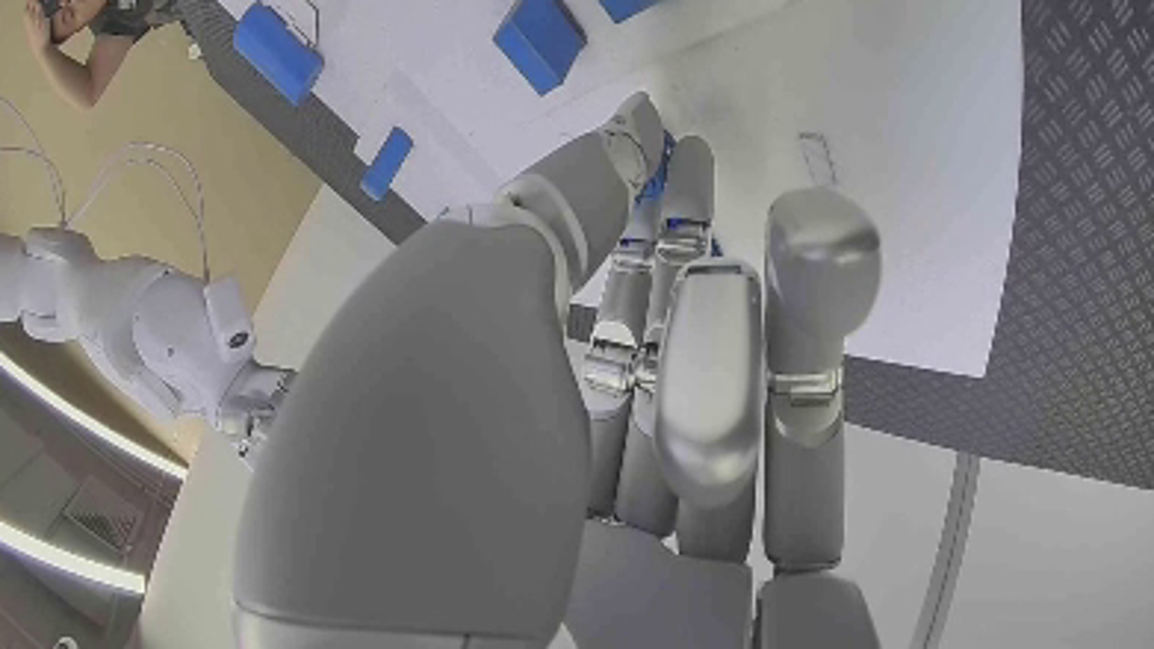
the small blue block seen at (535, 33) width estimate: 2.1 centimetres
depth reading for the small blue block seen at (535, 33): 10.3 centimetres
